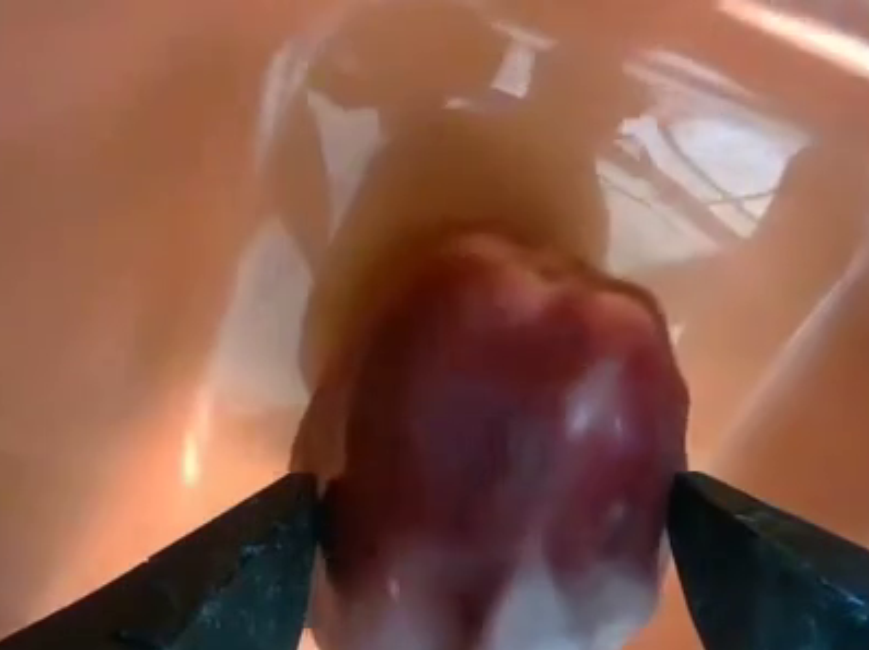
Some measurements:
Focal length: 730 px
> What is the current distance between the fingertips and the red apple seen at [503, 513]?
1.3 cm from the fingertips.
